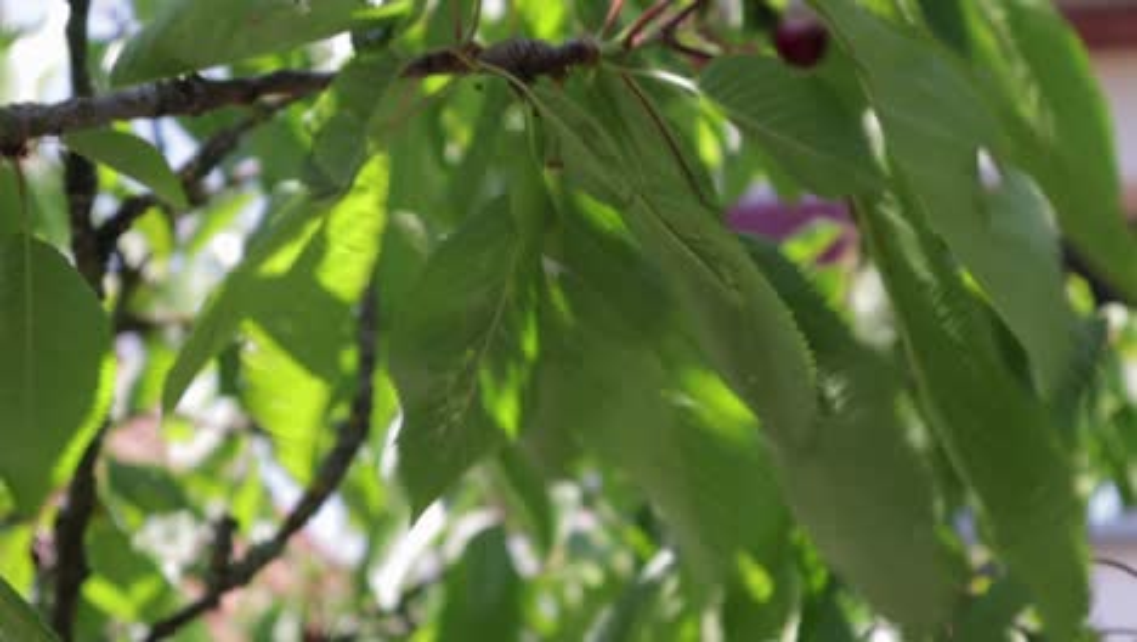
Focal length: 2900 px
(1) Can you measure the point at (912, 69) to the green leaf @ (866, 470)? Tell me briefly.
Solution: Approximately 4.7 inches.
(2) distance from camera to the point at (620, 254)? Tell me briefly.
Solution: 33.4 inches, roughly.
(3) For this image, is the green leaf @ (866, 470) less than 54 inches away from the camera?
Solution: Yes
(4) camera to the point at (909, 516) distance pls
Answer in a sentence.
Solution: That's 32.4 inches.
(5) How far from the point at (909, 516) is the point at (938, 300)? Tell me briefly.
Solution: About 2.5 inches.
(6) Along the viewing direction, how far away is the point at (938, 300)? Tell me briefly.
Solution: Close to 33.0 inches.
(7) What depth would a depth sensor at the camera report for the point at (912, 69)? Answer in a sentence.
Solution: That's 30.5 inches.
